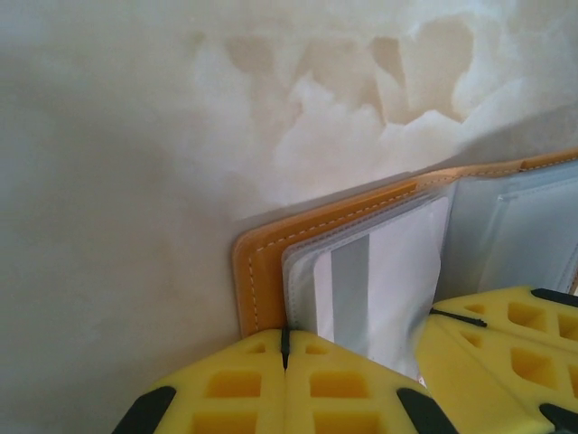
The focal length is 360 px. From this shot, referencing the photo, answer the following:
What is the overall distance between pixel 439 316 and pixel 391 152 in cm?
5.4

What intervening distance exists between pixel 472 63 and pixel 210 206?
0.087 metres

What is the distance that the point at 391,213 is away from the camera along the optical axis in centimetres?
9.5

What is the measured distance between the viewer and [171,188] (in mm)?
68

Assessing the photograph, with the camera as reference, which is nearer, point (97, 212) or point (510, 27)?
point (97, 212)

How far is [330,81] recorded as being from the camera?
7.9 centimetres

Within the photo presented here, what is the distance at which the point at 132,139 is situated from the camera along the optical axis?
0.200 ft

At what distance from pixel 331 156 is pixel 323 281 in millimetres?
30

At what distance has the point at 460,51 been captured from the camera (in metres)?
0.098

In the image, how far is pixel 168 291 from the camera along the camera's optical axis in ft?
0.245

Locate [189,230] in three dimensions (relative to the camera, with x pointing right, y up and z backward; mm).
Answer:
(-19, -2, -72)

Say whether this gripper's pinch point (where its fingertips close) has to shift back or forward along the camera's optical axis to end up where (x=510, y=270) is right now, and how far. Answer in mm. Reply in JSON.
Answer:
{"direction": "forward", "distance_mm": 28}

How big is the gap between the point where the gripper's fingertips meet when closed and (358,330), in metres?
0.020

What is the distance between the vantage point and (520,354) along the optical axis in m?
0.097

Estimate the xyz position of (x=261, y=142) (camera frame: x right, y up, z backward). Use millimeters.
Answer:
(-5, 16, -75)

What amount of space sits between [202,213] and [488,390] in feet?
0.278

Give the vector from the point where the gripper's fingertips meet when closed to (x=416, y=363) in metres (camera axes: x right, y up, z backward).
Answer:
(0.044, -0.014, -0.025)

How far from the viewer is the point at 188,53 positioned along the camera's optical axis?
6.1 centimetres

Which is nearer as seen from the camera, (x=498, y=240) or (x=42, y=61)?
(x=42, y=61)

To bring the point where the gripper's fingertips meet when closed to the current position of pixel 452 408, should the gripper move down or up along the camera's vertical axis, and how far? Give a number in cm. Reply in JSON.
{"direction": "down", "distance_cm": 2.0}

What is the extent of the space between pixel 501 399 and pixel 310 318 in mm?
52

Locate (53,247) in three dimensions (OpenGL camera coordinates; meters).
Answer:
(-0.039, -0.005, -0.060)

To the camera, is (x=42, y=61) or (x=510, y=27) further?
(x=510, y=27)

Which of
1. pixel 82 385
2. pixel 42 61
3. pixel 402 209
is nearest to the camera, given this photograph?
pixel 42 61

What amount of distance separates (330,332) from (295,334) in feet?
0.035

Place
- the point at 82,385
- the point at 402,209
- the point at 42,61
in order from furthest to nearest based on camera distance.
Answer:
1. the point at 402,209
2. the point at 82,385
3. the point at 42,61

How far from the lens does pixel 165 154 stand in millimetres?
65
